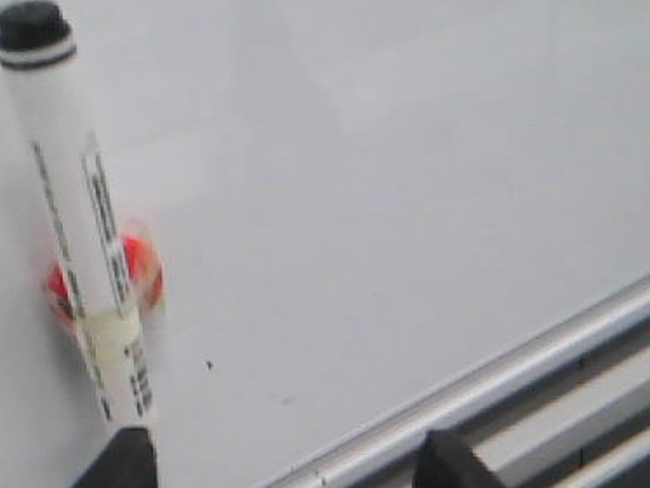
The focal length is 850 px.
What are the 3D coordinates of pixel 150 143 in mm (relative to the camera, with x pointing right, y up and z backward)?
(-44, 25, -214)

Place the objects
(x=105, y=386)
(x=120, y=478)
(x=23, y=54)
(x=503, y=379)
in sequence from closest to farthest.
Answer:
(x=120, y=478) < (x=23, y=54) < (x=105, y=386) < (x=503, y=379)

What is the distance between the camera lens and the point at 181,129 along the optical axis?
0.216 m

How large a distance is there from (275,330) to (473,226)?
7.5 centimetres

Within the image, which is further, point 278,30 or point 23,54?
point 278,30

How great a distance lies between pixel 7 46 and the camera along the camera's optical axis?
0.537 ft

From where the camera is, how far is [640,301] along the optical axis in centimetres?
34.5

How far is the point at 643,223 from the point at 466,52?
12.1 centimetres

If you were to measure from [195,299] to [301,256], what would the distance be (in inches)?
1.35

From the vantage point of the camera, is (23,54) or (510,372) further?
(510,372)

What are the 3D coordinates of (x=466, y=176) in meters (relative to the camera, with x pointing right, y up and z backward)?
(0.044, 0.021, -0.271)

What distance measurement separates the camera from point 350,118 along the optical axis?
0.239 meters

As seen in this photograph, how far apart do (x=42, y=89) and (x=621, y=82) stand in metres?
0.192

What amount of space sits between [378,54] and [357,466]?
0.494 feet

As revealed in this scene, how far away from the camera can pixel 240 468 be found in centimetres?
28.6

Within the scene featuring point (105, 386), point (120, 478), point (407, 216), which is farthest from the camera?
point (407, 216)

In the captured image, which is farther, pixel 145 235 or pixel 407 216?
pixel 407 216

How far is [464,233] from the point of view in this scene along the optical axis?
283 mm

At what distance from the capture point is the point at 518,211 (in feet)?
0.954

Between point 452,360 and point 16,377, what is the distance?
154mm

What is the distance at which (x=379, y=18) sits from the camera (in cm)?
22.8

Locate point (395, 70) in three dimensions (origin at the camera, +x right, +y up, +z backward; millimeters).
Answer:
(19, 48, -239)

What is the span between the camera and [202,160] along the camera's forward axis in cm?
22.3
